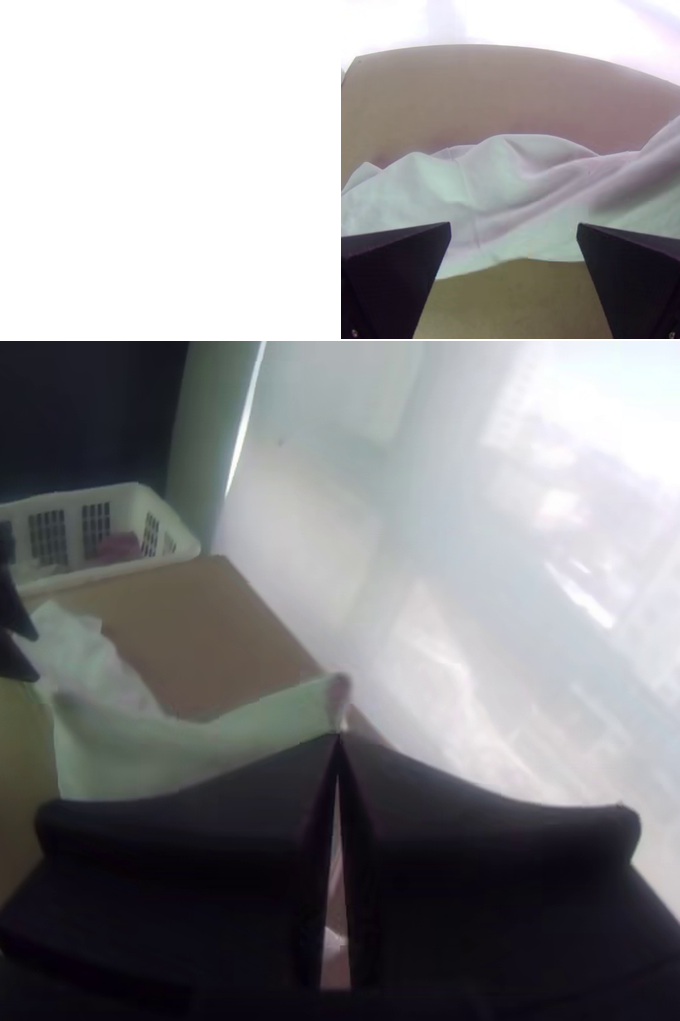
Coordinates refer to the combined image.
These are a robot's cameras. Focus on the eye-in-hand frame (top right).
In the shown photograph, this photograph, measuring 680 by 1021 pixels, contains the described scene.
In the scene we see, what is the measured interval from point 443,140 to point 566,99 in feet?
0.716

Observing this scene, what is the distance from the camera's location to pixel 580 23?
1.297 feet

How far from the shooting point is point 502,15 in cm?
37.1

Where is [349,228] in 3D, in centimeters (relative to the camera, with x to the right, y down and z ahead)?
(-17.1, 6.1, 17.7)

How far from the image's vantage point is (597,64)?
0.441m

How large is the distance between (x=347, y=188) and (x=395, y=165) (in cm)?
8.2

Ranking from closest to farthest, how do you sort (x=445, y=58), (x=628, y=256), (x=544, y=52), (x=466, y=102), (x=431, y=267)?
(x=628, y=256)
(x=431, y=267)
(x=466, y=102)
(x=445, y=58)
(x=544, y=52)

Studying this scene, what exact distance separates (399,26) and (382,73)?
120 mm

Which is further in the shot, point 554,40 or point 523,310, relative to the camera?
point 554,40

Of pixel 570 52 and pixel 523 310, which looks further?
pixel 570 52

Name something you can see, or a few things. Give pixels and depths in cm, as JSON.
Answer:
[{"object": "t-shirt", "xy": [509, 188], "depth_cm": 19.9}]

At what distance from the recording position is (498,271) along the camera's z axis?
216 mm

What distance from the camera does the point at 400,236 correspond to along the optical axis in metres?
0.066

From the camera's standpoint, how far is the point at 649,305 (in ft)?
0.153

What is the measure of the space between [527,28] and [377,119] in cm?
35.8

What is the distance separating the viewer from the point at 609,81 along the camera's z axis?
41.6 centimetres

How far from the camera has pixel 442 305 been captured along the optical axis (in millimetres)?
188

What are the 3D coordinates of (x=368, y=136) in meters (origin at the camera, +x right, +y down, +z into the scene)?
(-0.209, -0.050, 0.267)
